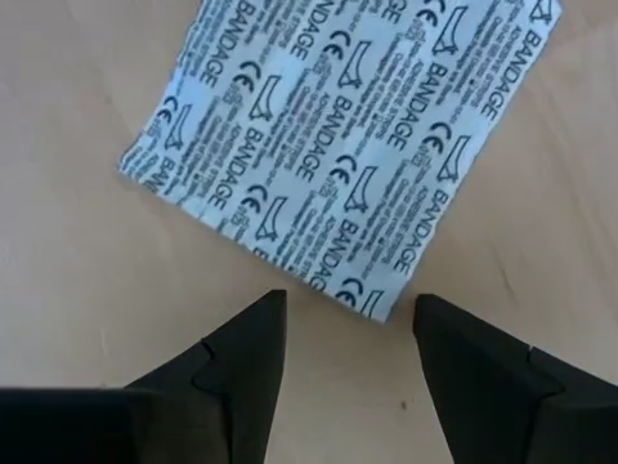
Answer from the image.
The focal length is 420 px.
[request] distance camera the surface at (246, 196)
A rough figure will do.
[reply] 0.11 m.
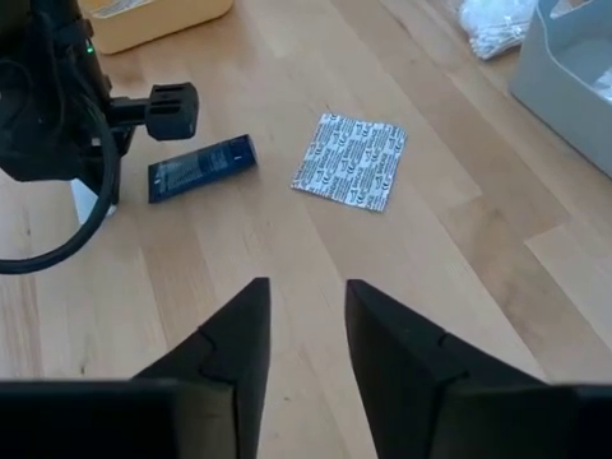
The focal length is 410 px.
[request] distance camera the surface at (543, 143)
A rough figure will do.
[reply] 0.38 m.
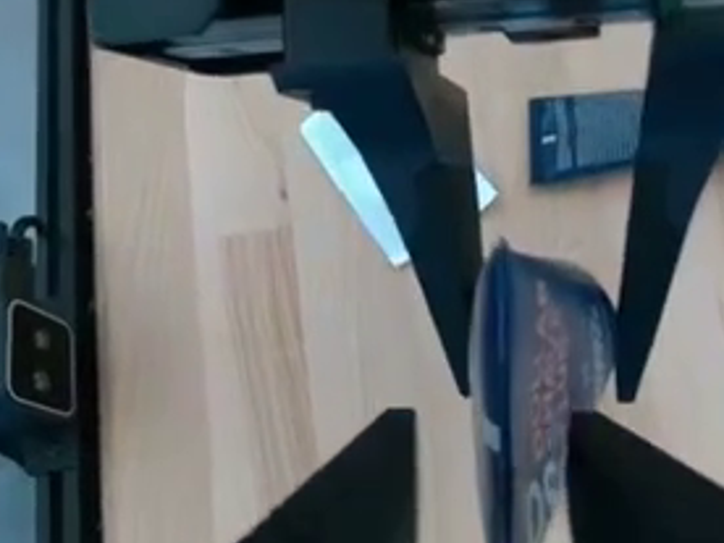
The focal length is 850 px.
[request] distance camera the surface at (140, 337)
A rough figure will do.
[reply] 0.39 m.
